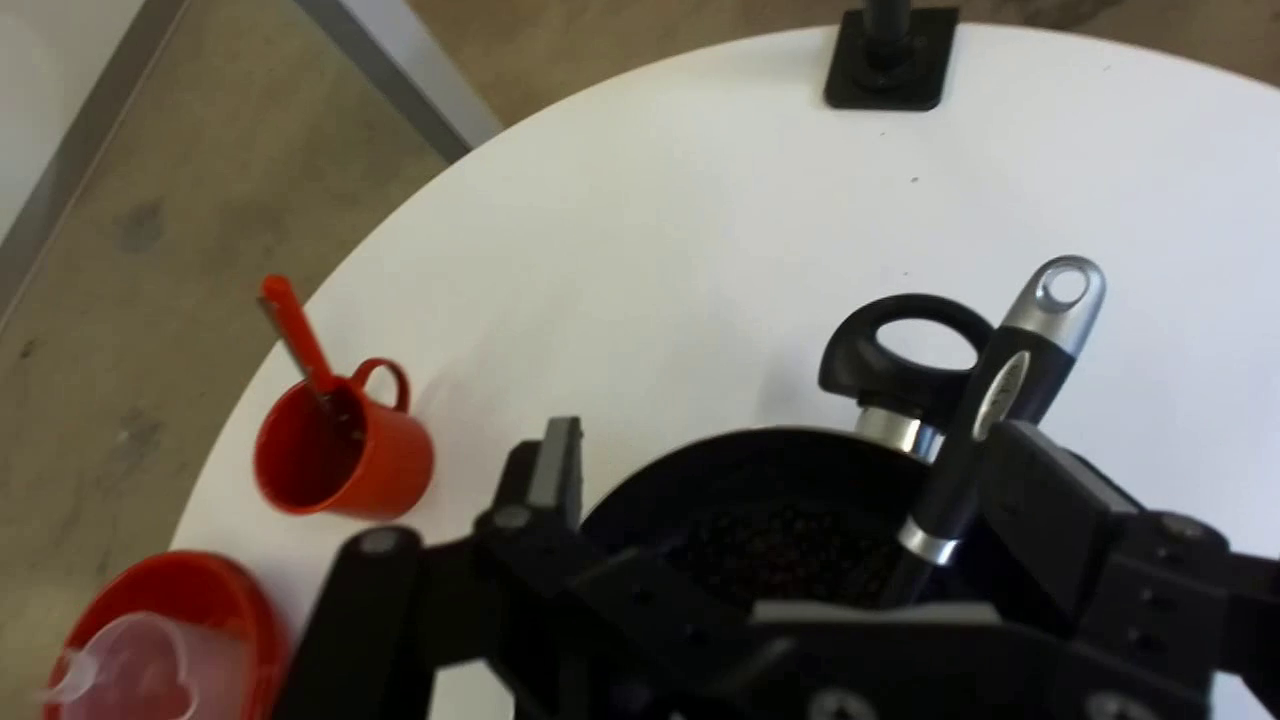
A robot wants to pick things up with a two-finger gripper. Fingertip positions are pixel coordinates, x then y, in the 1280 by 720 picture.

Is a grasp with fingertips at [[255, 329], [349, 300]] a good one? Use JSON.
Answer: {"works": false, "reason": "off_balance"}

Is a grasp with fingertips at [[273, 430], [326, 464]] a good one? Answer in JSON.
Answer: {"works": true}

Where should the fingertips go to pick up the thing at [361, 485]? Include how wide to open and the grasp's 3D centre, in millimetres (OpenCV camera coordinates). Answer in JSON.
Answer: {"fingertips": [[271, 365], [319, 280]], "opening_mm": 60, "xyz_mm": [-216, -25, 458]}

